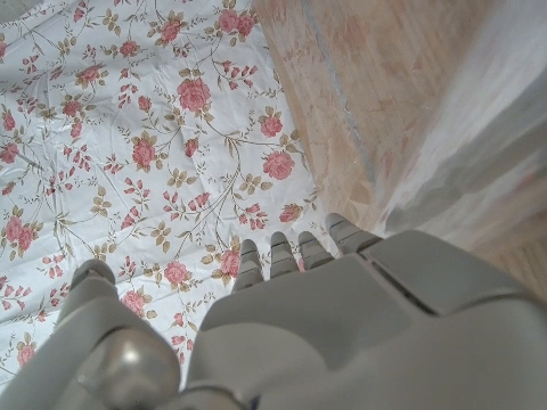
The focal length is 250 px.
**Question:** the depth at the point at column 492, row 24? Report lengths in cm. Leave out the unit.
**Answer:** 11.1

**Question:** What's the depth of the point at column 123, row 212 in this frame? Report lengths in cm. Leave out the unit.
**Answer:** 57.9

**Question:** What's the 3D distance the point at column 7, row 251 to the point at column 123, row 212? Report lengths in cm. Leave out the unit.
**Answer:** 32.4

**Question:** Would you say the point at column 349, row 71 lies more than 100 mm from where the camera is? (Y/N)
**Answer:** Y

